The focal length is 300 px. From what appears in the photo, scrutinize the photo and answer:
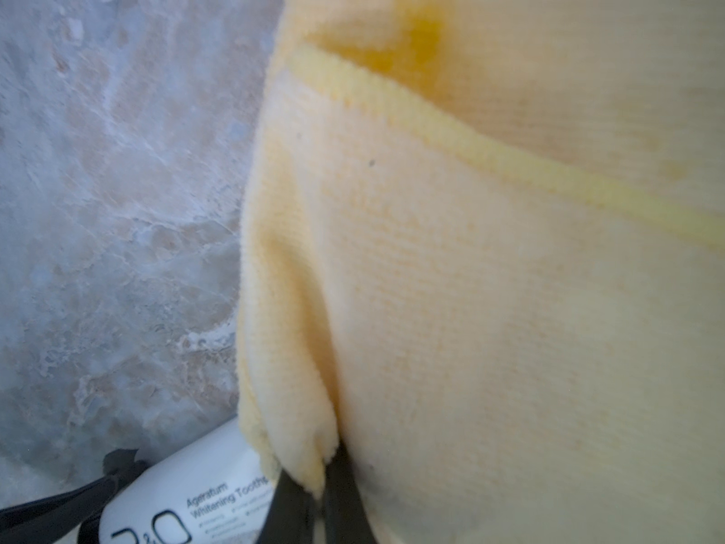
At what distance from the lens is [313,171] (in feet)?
0.215

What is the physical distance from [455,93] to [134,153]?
0.101 m

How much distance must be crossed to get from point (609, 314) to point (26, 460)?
288 millimetres

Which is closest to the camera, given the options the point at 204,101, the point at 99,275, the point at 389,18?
the point at 389,18

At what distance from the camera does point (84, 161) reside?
0.098 meters

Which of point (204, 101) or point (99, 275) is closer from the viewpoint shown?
point (204, 101)

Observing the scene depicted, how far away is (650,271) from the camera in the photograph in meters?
0.077

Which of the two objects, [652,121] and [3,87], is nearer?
[652,121]

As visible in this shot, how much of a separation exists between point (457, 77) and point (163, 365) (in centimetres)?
13.7

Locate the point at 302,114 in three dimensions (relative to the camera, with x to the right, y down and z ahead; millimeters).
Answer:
(-13, -31, 64)

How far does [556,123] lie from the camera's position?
0.069 m

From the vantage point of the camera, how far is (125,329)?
117 mm

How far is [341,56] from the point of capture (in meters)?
0.065

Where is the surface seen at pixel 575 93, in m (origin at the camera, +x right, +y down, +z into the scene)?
(0.043, -0.034, 0.069)

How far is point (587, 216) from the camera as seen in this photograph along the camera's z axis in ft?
0.240

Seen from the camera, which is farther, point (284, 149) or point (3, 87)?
point (3, 87)

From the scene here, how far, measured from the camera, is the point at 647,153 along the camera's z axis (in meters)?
0.071

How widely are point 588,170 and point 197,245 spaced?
0.362 feet

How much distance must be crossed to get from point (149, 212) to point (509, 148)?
0.111m

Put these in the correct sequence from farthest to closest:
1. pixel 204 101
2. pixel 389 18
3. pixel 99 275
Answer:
pixel 99 275 → pixel 204 101 → pixel 389 18

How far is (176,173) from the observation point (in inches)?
3.72

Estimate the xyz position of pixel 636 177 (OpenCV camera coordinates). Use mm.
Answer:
(57, -19, 72)

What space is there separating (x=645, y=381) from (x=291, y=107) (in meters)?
0.103
